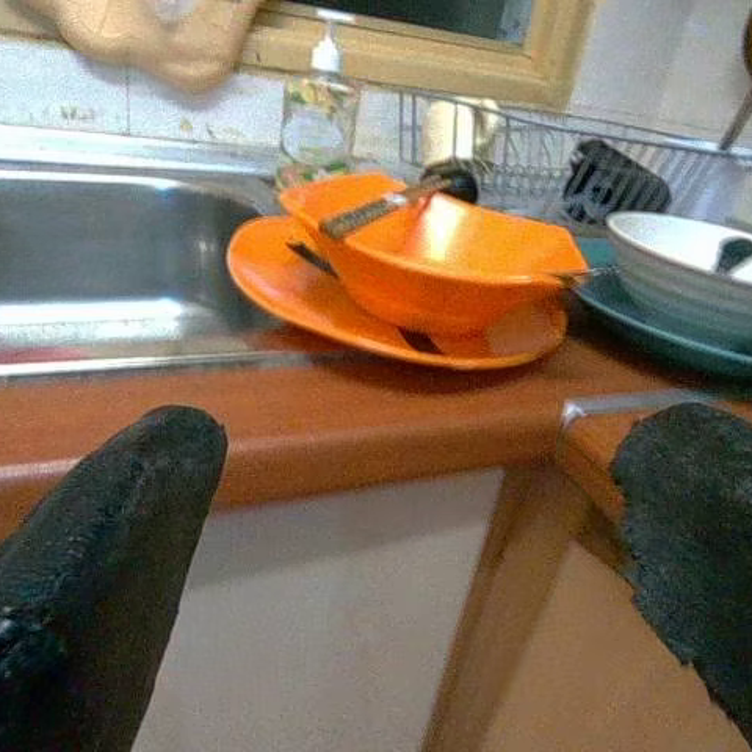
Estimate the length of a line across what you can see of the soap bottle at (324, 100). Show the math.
Physical span ≈ 7.3 cm
Opposite edges: (283, 97), (357, 104)
Span in the image = sqrt((357 - 283)^2 + (104 - 97)^2) = 74 px
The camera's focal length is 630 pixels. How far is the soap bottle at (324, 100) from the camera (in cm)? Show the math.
Distance = focal length * physical span / span in the image = 630 * 7.3 / 74 = 62.1 cm
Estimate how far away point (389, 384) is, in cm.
33.3
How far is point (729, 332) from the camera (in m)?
0.400
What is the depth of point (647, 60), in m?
0.889
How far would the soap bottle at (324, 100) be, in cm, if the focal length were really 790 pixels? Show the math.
Distance = focal length * physical span / span in the image = 790 * 7.3 / 74 = 77.9 cm
